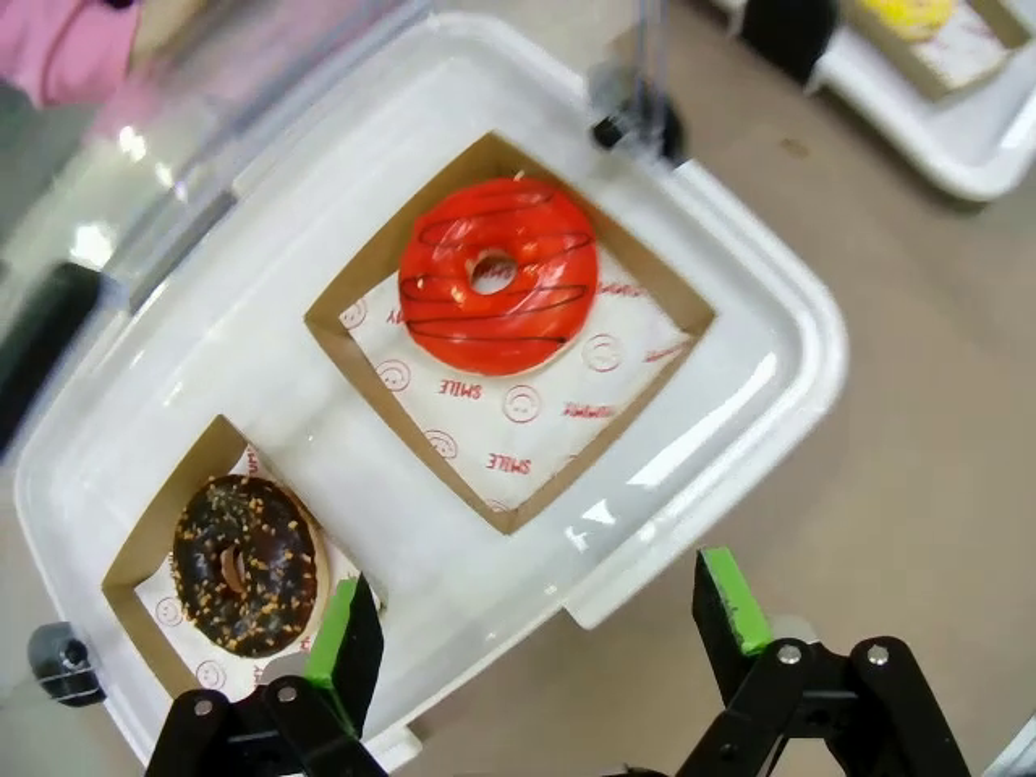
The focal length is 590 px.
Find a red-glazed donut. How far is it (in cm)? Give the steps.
Pixel: (502, 332)
Opposite edges: (399, 276), (596, 276)
Apparent size = 596 - 399 = 197 px
Physical size ≈ 8.7 cm
Depth = focal length · physical size / apparent size = 590 · 8.7 / 197 = 26.1 cm
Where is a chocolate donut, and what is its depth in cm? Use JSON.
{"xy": [250, 570], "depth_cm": 24.1}
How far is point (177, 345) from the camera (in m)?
0.313
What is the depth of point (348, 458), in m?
0.280
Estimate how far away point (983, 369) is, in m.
0.241
